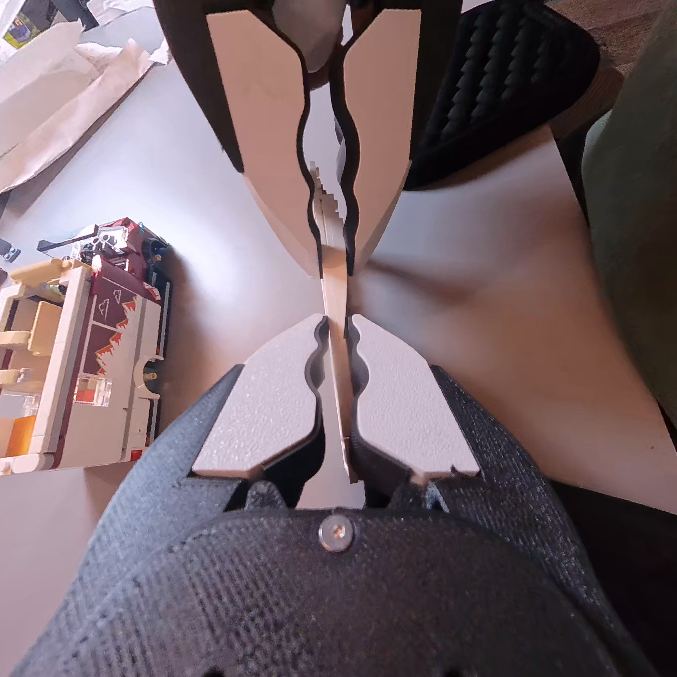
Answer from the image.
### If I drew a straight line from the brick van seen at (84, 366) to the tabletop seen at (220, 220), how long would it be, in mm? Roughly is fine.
156 millimeters

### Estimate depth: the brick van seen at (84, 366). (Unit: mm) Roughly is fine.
160 millimeters

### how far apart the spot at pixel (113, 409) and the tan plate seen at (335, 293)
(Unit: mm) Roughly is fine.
154 millimeters

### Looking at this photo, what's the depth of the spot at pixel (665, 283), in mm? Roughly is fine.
131 millimeters

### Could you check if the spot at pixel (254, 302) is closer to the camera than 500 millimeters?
yes

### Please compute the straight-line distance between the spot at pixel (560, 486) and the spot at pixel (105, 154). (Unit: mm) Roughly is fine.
503 millimeters

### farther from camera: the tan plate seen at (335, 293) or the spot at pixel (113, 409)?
the spot at pixel (113, 409)

